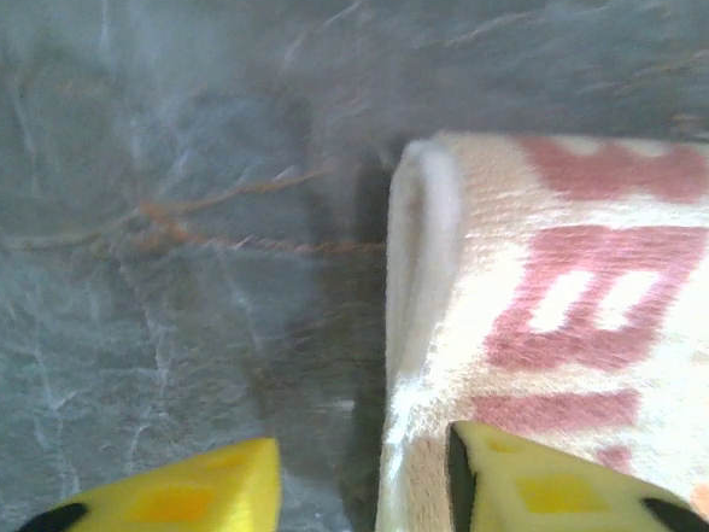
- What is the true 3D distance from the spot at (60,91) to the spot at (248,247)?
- 4.3 centimetres
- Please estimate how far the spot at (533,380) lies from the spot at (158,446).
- 8.6 centimetres
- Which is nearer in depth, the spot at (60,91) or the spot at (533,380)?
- the spot at (60,91)
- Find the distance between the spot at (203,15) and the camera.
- 8.6 centimetres
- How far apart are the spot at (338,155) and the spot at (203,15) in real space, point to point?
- 3.5 centimetres
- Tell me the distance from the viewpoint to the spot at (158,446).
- 10.3 centimetres
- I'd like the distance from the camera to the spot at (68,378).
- 9.5 centimetres
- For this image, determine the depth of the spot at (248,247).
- 9.8 centimetres
